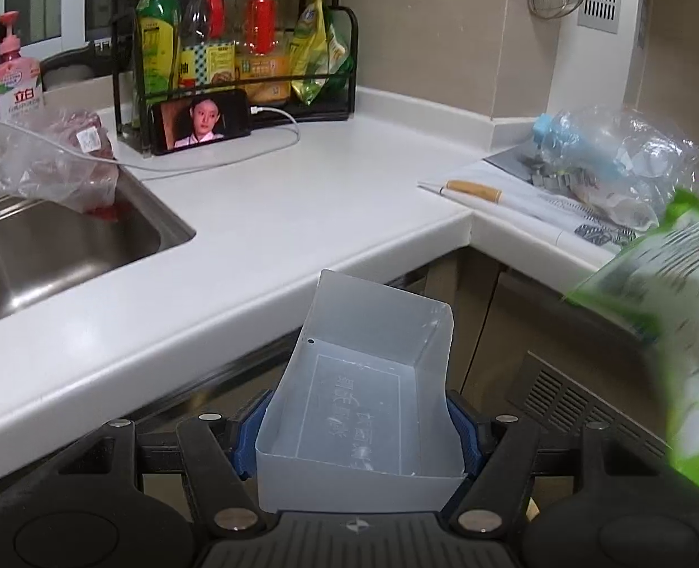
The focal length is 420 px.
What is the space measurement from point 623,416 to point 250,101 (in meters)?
0.674

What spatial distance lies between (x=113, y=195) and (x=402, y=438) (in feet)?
1.727

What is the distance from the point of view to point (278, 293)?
0.275 meters

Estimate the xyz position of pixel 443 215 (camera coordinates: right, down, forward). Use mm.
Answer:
(90, -66, 390)

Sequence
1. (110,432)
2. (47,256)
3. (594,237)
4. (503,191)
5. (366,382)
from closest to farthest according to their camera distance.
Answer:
1. (110,432)
2. (366,382)
3. (594,237)
4. (503,191)
5. (47,256)

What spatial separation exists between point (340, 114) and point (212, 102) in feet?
0.828

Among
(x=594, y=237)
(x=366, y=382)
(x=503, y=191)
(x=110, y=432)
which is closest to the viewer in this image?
(x=110, y=432)

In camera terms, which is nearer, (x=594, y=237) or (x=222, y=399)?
(x=222, y=399)

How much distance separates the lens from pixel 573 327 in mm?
375

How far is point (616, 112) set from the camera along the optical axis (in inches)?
15.63

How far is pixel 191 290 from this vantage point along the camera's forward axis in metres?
0.269

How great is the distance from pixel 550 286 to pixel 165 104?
1.776ft

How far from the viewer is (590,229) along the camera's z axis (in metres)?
0.348

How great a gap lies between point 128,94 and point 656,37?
101.4 centimetres

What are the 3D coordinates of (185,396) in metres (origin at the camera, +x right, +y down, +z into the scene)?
(-0.112, 0.075, 0.259)

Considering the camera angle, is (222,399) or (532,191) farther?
(532,191)

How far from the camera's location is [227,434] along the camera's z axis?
9.7cm

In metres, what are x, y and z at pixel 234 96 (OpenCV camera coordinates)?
(-0.178, -0.288, 0.576)

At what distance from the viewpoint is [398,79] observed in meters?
0.669

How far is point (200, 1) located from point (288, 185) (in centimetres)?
35.8

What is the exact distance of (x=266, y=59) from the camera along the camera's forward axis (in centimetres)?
58.9

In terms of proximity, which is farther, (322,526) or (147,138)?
(147,138)

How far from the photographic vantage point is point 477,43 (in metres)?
0.536
